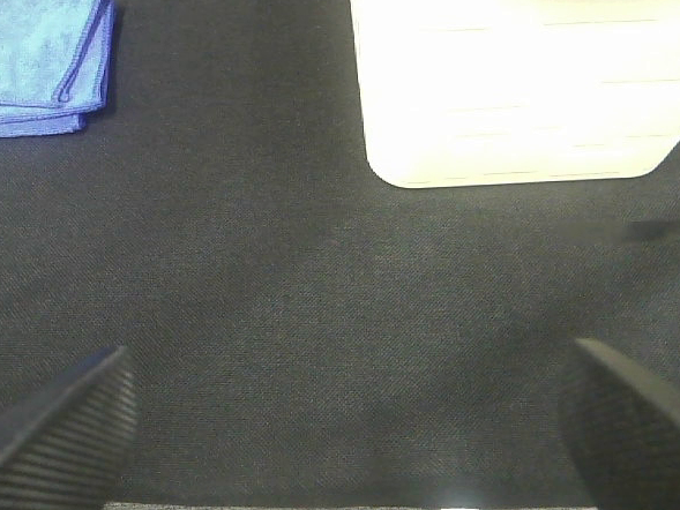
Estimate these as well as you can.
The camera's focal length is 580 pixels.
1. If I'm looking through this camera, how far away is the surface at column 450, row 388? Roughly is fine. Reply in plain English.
Roughly 34 cm from the viewpoint.
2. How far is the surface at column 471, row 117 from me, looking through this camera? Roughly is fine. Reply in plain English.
Roughly 34 cm from the viewpoint.
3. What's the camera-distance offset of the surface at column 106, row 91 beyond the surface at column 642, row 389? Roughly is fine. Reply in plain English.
It's 38 cm deeper.
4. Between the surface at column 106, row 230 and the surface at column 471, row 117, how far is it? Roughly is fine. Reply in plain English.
About 26 cm, straight-line.
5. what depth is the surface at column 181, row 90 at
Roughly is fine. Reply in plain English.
I'd say 48 cm.
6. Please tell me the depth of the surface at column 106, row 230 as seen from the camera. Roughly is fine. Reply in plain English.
41 cm from the camera.
